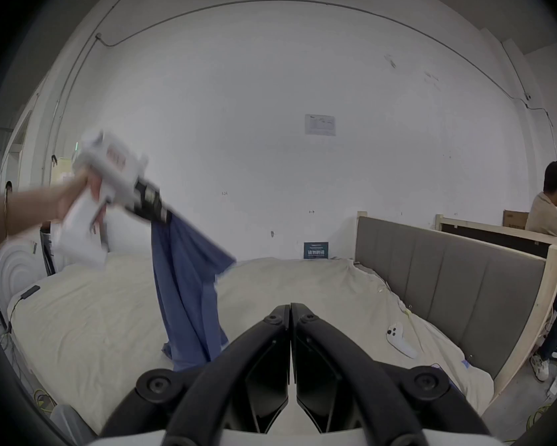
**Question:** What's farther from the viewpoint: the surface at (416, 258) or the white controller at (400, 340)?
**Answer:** The surface at (416, 258).

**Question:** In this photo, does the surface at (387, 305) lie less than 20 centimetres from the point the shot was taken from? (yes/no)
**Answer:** No.

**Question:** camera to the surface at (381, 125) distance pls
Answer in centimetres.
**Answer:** 120 centimetres.

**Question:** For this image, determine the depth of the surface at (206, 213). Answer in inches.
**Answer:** 51 inches.

